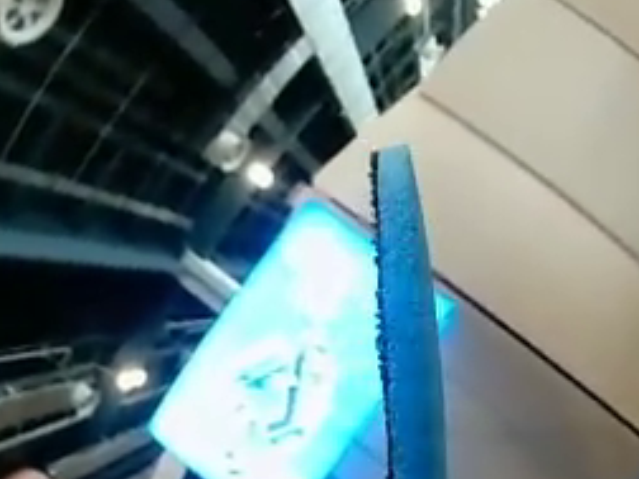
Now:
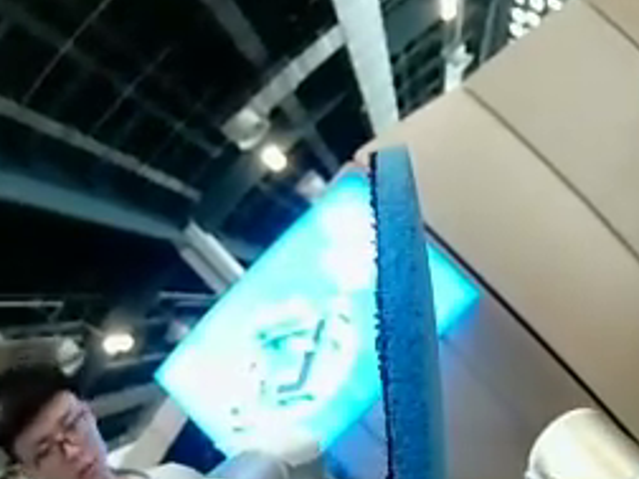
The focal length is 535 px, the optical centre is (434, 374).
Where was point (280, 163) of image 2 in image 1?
[267, 179]
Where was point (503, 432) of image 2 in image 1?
[492, 436]
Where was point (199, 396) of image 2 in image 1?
[192, 445]
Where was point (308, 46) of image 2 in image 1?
[277, 61]
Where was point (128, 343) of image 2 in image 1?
[141, 378]
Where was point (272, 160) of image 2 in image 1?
[259, 178]
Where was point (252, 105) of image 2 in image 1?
[230, 126]
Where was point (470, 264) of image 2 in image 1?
[442, 274]
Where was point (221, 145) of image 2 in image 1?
[206, 170]
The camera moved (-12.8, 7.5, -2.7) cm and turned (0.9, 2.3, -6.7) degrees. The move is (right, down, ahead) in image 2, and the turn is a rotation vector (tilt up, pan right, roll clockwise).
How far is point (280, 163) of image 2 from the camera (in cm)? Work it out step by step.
Match in image 1: (267, 179)
Lens distortion: too large to triangulate
Depth ≈ 604.6 cm
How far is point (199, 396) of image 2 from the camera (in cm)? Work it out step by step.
Match in image 1: (192, 445)
Lens distortion: too large to triangulate
Depth ≈ 175.2 cm
